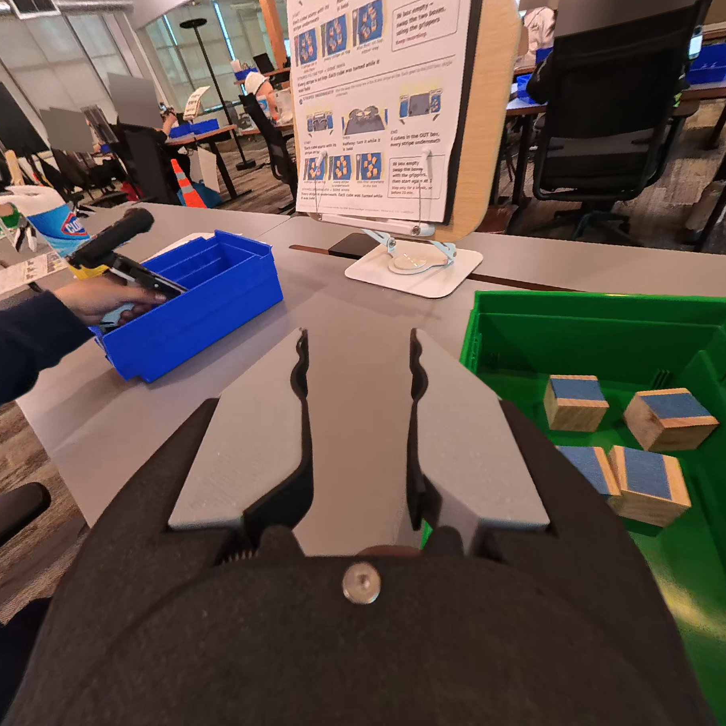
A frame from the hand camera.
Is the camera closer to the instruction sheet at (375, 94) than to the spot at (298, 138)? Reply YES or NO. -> YES
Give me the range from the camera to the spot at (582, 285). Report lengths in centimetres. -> 48.0 centimetres
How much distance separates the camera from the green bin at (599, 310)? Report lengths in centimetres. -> 30.9 centimetres
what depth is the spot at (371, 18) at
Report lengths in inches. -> 14.9 inches
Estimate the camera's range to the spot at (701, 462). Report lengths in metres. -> 0.272 metres
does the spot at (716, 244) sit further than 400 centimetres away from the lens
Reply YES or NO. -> NO
